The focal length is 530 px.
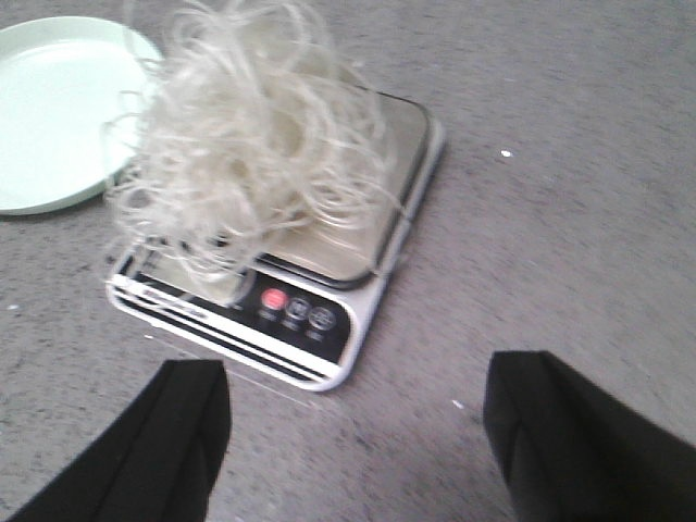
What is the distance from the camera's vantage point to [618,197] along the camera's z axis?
367 millimetres

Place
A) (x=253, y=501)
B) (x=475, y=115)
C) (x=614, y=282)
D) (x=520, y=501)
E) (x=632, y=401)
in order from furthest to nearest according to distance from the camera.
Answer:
(x=475, y=115) → (x=614, y=282) → (x=632, y=401) → (x=253, y=501) → (x=520, y=501)

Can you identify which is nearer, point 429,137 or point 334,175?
point 334,175

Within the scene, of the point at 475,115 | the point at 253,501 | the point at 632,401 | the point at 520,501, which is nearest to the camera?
the point at 520,501

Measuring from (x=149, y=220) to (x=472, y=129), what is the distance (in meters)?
0.236

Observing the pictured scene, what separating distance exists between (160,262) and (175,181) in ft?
0.209

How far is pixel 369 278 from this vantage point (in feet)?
1.013

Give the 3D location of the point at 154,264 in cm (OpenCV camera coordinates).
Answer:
(-11.1, 1.0, 31.6)

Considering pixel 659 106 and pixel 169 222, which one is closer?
pixel 169 222

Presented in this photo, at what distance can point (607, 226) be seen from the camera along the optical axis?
0.355 m

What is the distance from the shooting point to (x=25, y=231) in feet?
1.156

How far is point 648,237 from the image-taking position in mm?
350

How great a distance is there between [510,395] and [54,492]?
0.072m

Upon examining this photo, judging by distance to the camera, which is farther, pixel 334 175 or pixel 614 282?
pixel 614 282

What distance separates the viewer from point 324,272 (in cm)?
29.8

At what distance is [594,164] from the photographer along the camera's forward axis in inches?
14.99

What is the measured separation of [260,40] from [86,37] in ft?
0.785

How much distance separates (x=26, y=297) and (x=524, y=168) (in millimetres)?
336

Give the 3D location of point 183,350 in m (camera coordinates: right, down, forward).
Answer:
(-0.094, 0.059, 0.312)

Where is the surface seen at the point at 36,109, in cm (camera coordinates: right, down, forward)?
(-22.8, -10.3, 40.1)

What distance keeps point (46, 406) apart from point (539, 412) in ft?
0.957

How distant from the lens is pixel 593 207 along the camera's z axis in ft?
1.191

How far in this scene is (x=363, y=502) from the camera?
27.2cm
